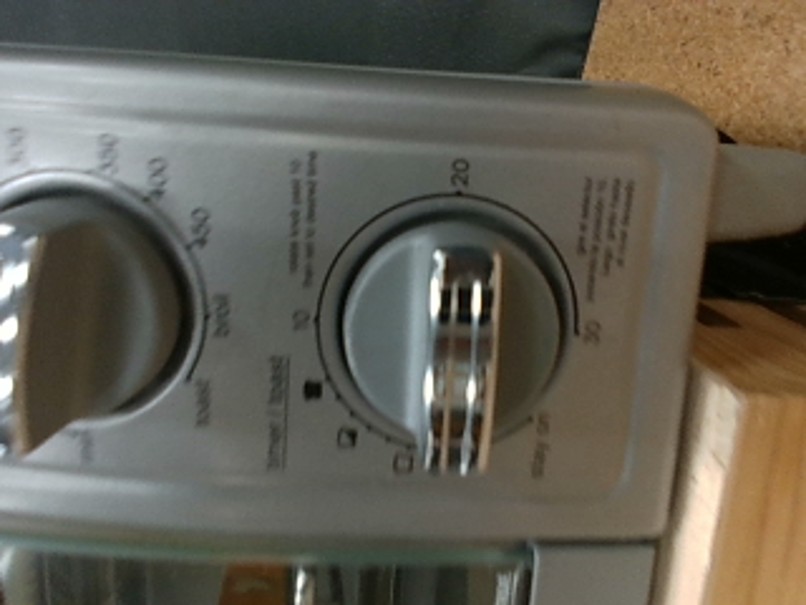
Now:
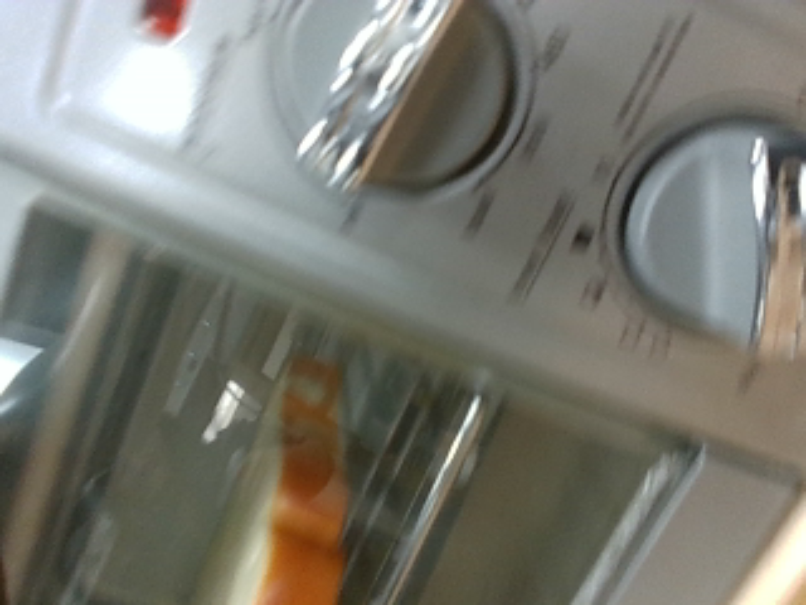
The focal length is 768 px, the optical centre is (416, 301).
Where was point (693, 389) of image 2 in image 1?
[494, 485]
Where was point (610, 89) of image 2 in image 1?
[271, 244]
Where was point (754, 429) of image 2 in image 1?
[575, 503]
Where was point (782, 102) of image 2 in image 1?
[442, 198]
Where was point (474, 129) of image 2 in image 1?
[154, 327]
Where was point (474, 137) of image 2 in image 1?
[158, 333]
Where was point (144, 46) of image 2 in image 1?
out of view
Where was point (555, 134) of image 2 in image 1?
[239, 301]
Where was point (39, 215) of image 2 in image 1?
out of view
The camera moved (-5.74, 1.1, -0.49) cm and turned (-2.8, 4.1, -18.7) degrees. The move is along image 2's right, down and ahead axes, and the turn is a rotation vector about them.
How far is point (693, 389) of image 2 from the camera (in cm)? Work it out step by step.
Match in image 1: (494, 485)
Lens distortion: small
Without the rotation = (494, 485) rotated by (2.8, -4.1, 18.7) degrees = (383, 452)
Parallax in x = 383 - 693 = -310 px
Pixels from centre = 383 - 416 = -33 px
Depth = (focal length · move right - pixels from centre · move ahead) / parallax = (768 · (-5.74) - (-33) · (-0.49)) / (-310) = (-4408.32 - 16.17) / (-310) = -4424.49 / (-310) = 14.3 cm
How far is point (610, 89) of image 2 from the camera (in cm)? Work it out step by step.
Match in image 1: (271, 244)
Lens distortion: small
Without the rotation = (271, 244) rotated by (2.8, -4.1, 18.7) degrees = (246, 152)
Parallax in x = 246 - 610 = -364 px
Pixels from centre = 246 - 416 = -170 px
Depth = (focal length · move right - pixels from centre · move ahead) / parallax = (768 · (-5.74) - (-170) · (-0.49)) / (-364) = (-4408.32 - 83.3) / (-364) = -4491.62 / (-364) = 12.3 cm
